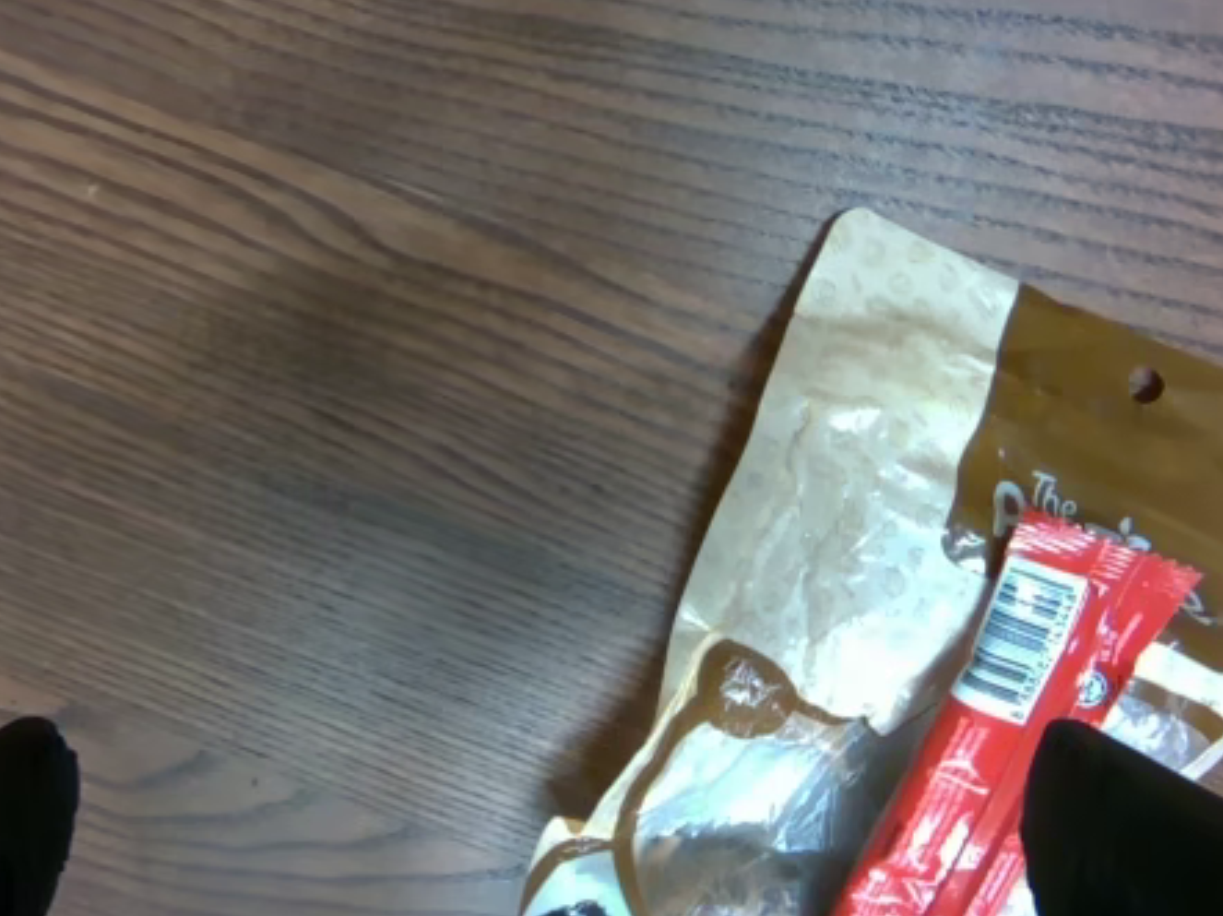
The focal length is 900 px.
The estimated distance from the red stick pack located at <1088, 593> to the barcode located at <1033, 612> is 1.1 cm.
The maximum extent of the barcode is roughly 3.2 cm.
In this image, the depth of the tan snack pouch is roughly 19.4 cm.
